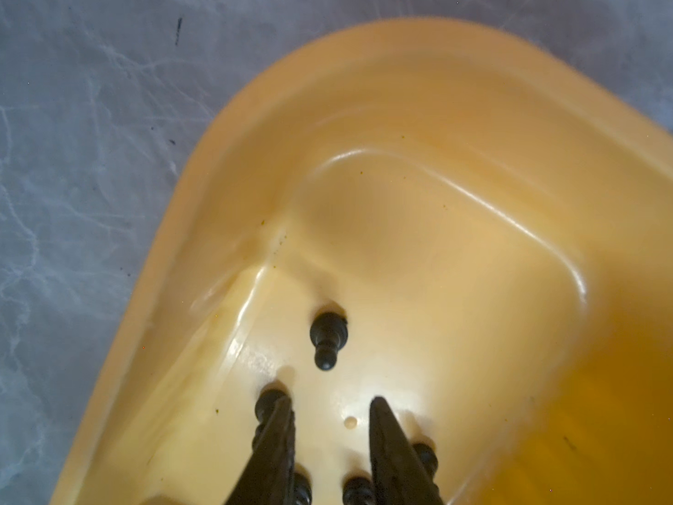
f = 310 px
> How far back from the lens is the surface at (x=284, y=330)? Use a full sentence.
From the lens, the surface at (x=284, y=330) is about 135 millimeters away.
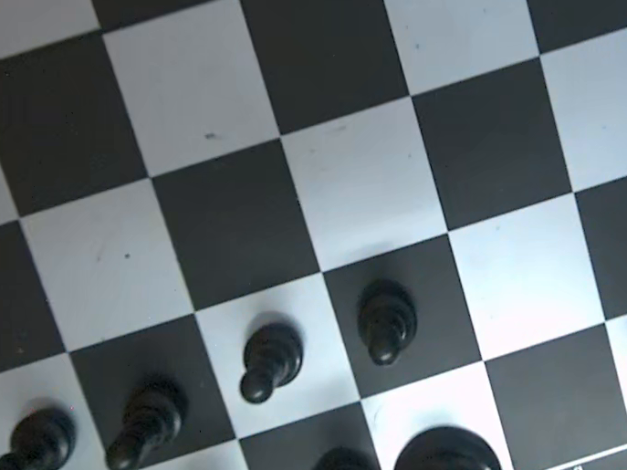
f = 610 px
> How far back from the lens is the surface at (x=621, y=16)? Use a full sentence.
From the lens, the surface at (x=621, y=16) is about 146 millimeters away.
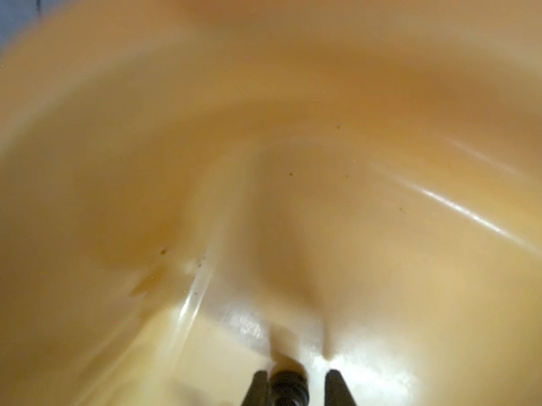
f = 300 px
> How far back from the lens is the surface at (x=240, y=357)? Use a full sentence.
From the lens, the surface at (x=240, y=357) is about 107 millimeters away.
